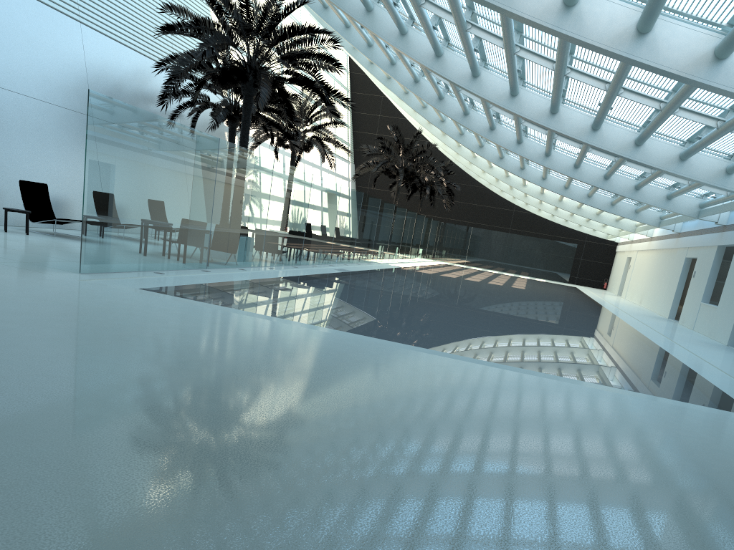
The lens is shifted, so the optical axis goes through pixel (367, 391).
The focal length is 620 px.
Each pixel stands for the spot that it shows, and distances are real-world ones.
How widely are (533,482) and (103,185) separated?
8515 mm

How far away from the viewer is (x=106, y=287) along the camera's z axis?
8.77 m

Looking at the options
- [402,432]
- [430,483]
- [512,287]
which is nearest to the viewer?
[430,483]

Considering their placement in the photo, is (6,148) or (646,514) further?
(6,148)

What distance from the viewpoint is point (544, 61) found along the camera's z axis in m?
10.8

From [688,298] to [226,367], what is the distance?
19.7m

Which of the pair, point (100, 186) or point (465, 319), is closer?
point (100, 186)

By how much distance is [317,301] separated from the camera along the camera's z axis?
37.5ft

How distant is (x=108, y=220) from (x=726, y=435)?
9116 millimetres

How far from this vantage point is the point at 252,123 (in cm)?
2171

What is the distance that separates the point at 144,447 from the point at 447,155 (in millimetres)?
43441

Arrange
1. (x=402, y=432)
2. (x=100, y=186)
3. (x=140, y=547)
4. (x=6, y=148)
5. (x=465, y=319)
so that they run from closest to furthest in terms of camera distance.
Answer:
(x=140, y=547), (x=402, y=432), (x=100, y=186), (x=465, y=319), (x=6, y=148)

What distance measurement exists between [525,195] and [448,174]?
6.45 metres

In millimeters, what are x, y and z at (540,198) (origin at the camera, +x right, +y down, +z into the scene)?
(8565, -9531, 30919)

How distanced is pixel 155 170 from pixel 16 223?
23.1 ft

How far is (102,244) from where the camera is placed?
9945 millimetres

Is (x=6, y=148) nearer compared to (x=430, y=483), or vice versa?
(x=430, y=483)

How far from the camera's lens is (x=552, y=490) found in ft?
12.9

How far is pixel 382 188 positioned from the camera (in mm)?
45200

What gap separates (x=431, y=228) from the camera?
3985cm

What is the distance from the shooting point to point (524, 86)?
45.0ft

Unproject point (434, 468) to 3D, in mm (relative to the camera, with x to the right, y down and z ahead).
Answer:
(432, 490, 3982)

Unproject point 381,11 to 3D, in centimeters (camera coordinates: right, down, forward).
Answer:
(33, -853, 1403)
